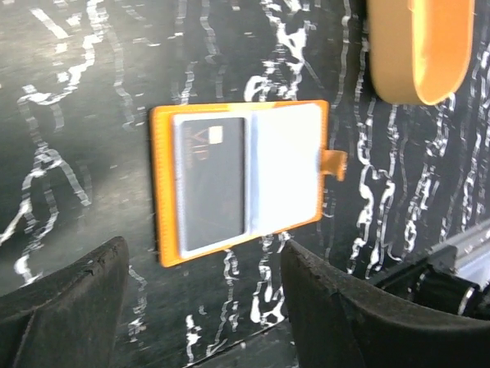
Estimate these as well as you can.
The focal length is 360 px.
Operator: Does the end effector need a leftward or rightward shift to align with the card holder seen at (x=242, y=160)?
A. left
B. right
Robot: B. right
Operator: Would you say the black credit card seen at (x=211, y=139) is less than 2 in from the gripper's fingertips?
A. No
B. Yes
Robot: A. No
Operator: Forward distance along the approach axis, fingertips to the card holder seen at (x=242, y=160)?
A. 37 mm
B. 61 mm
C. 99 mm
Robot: C. 99 mm
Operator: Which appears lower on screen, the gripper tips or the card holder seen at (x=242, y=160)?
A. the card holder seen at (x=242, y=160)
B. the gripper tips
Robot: B. the gripper tips
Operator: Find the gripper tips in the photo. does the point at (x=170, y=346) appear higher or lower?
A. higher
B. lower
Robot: B. lower
